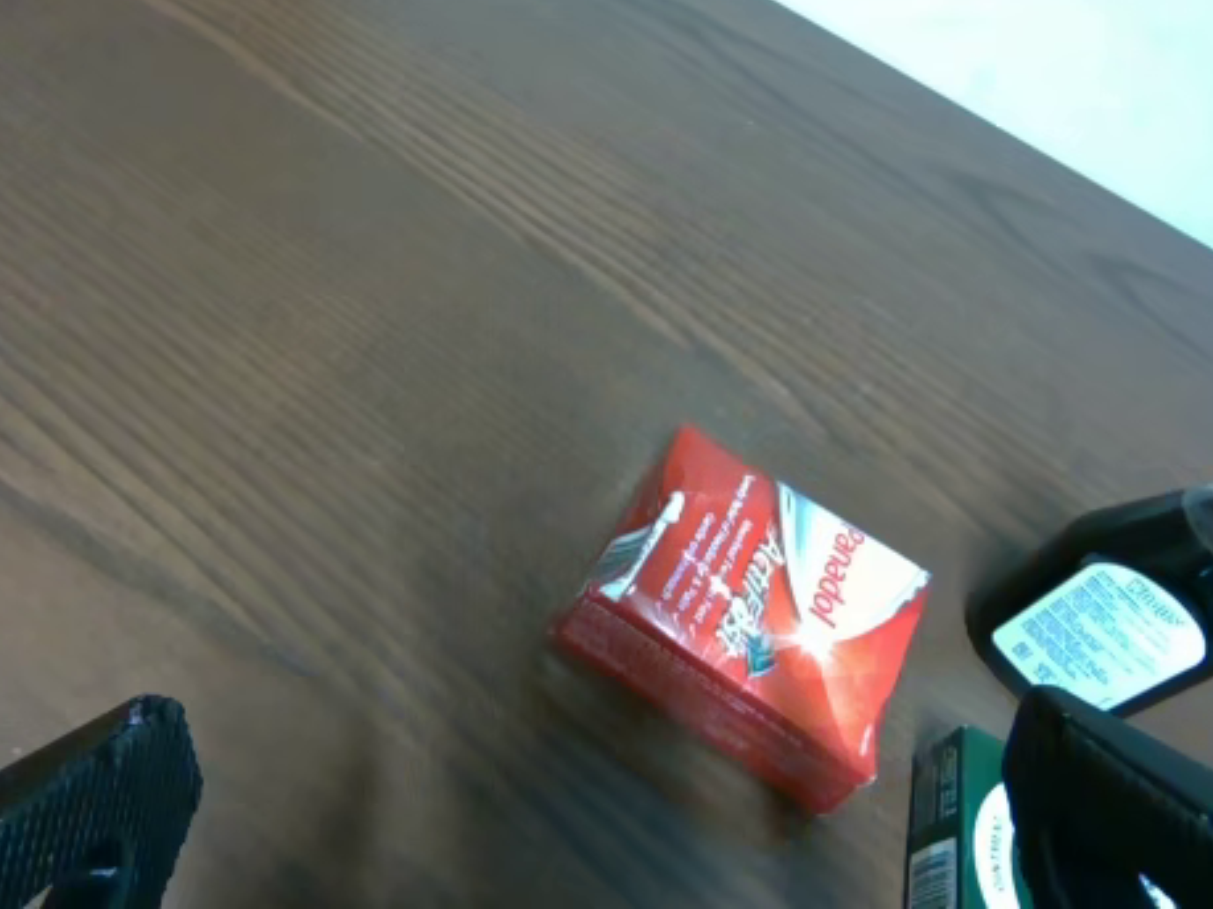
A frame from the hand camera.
Nudging the green box at pixel column 963, row 860 so it sits further from the image's vertical centre line means moving it which way, right or left? -> right
For someone looking through this camera's viewfinder, is the bottle at pixel column 1129, row 614 on their right or left? -> right
